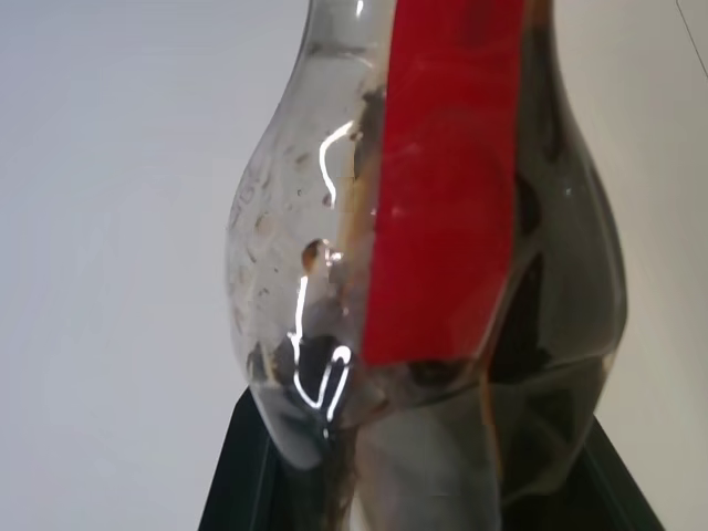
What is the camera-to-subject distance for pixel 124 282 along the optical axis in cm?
39.1

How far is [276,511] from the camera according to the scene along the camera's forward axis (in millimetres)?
61

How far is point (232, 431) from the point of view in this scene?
0.067 meters

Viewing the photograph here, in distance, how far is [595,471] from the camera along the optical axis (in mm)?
65
